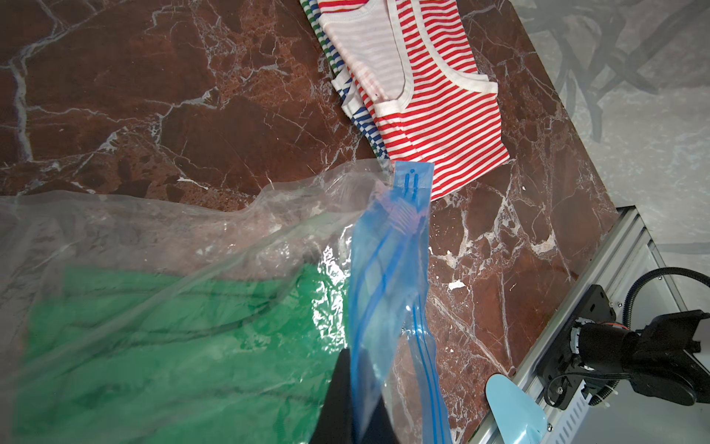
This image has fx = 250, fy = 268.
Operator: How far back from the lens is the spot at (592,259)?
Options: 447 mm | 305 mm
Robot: 447 mm
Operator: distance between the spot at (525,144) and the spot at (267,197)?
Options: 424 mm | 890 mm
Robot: 424 mm
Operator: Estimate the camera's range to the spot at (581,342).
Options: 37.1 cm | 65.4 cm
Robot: 37.1 cm
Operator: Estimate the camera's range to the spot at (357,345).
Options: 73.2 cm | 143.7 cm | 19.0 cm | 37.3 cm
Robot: 19.0 cm
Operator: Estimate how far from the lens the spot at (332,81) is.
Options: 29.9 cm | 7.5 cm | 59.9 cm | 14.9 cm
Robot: 29.9 cm
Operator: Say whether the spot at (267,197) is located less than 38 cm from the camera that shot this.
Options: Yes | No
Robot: Yes
